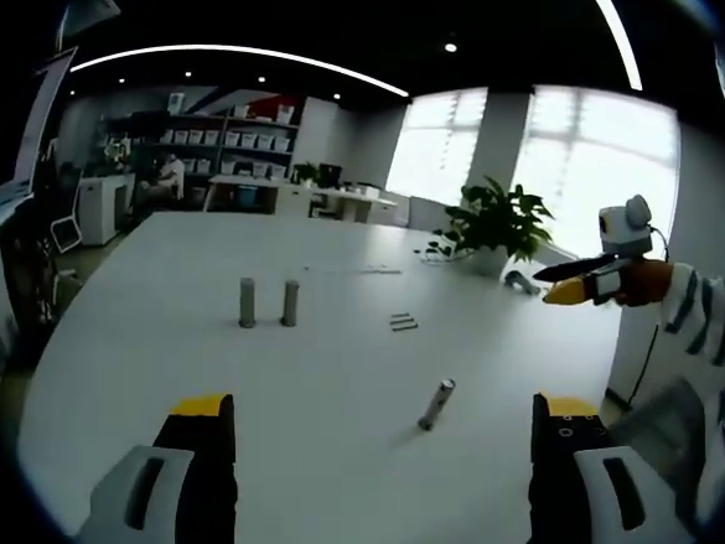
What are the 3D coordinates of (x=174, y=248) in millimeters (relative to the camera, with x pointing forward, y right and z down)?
(510, -454, -61)

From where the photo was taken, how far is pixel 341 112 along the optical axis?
15.934ft

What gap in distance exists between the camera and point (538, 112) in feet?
6.441

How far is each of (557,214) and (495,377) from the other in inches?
95.03

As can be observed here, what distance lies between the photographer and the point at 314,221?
1.091 meters

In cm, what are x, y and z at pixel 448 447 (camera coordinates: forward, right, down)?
(20.6, 8.2, 17.3)

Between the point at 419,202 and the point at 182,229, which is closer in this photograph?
the point at 182,229

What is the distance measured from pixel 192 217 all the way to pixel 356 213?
9.624 feet

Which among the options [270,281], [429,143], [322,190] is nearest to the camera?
[270,281]

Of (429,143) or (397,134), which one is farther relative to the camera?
(397,134)

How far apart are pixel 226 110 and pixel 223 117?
0.268 m

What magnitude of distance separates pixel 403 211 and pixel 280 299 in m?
3.731

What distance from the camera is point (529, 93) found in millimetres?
1957

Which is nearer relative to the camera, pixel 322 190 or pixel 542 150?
pixel 542 150

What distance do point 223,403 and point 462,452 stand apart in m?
0.230

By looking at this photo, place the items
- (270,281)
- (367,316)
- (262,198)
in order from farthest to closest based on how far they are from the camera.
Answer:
(262,198) → (270,281) → (367,316)

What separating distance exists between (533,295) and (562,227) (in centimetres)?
174.8

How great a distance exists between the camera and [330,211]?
177.17 inches

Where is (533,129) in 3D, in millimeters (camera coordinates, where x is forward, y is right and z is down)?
(2061, 1791, -1564)

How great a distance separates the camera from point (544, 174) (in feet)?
6.641

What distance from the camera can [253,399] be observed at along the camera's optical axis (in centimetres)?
22.1

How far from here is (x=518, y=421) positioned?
24.3cm

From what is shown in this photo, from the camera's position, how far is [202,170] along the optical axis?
3.952 metres
